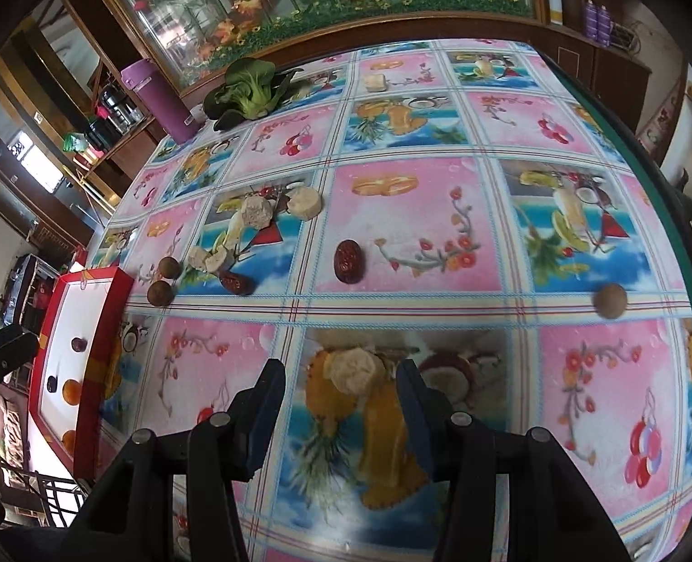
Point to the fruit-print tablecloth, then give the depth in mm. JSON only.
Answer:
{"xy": [434, 136], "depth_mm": 236}

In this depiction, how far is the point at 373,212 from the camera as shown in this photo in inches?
8.16

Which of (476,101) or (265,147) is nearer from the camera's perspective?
(476,101)

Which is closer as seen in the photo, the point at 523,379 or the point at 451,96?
the point at 523,379

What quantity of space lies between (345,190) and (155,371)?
0.752ft

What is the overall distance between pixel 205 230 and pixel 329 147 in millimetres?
154

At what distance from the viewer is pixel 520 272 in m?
0.15

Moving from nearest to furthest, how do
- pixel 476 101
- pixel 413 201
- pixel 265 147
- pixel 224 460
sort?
pixel 224 460 → pixel 413 201 → pixel 476 101 → pixel 265 147

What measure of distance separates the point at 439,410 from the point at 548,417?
0.09 m

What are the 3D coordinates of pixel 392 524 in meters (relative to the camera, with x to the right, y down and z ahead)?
(0.025, 0.126, 0.103)

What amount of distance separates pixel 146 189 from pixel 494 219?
53.2cm

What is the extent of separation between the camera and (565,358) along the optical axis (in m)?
0.12

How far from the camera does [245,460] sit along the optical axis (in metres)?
0.06

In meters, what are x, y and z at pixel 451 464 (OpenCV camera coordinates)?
(0.029, 0.050, 0.060)

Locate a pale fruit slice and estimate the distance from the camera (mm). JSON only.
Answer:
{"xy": [354, 372], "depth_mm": 138}

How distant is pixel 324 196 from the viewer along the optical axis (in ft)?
0.75

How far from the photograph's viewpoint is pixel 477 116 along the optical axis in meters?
0.24

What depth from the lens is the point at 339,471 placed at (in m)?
0.13

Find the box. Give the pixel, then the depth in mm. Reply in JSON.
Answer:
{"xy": [112, 321], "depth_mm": 234}

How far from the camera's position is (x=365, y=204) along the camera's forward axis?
0.21m
